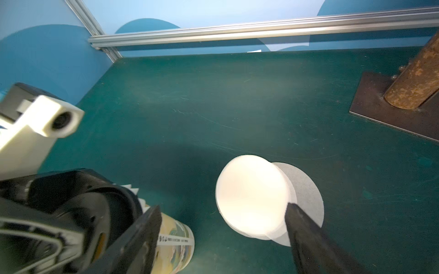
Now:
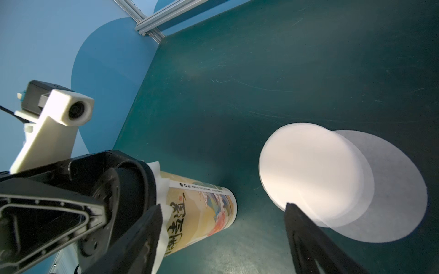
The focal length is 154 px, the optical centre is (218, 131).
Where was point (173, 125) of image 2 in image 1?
[123, 147]
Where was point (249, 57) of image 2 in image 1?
[208, 97]
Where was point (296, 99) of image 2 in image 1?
[246, 136]
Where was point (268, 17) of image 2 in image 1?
[225, 70]
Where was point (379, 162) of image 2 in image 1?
[299, 186]
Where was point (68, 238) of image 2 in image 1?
moved
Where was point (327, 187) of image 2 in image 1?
[269, 206]
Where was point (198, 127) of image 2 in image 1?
[154, 152]
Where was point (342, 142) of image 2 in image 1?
[277, 171]
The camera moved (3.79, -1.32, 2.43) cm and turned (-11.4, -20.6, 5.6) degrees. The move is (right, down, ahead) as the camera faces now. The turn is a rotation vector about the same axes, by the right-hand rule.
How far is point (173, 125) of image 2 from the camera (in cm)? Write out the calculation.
Same point in image 1: (123, 147)
Lens distortion: small
Without the rotation = (123, 147) rotated by (11.4, 20.6, -5.6) degrees = (188, 121)
Disparity in x = 188 - 173 = 15 px
Pixels from centre = 188 - 218 = -30 px
Depth = (focal length * move right - pixels from centre * move ahead) / disparity = (154 * 3.79 - (-30) * 2.43) / 15 = (583.66 - (-72.9)) / 15 = 656.56 / 15 = 43.8 cm
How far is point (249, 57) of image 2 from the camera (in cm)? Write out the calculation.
Same point in image 1: (208, 97)
Lens distortion: small, but non-square pixels can throw off triangulation
Depth ≈ 37.7 cm
